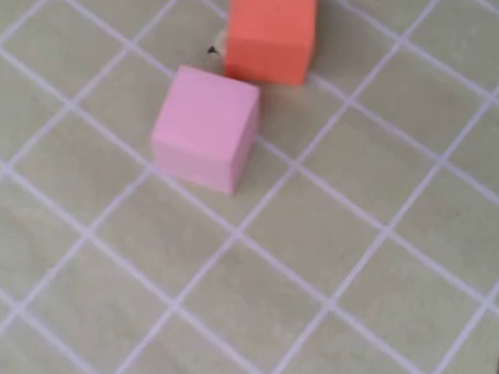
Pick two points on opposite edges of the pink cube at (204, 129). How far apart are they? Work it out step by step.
Physical size ≈ 4.6 cm
Opposite edges: (188, 181), (222, 77)
Size in pixels = √((222 - 188)² + (181 - 77)²) = 109 px
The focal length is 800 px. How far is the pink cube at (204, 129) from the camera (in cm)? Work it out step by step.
Distance = focal length × physical size / size in pixels = 800 × 4.6 / 109 = 33.8 cm
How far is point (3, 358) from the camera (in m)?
0.313
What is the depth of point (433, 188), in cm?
34.0
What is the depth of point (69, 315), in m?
0.320
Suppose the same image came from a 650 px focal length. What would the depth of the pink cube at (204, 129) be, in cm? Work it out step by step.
Distance = focal length × physical size / size in pixels = 650 × 4.6 / 109 = 27.4 cm
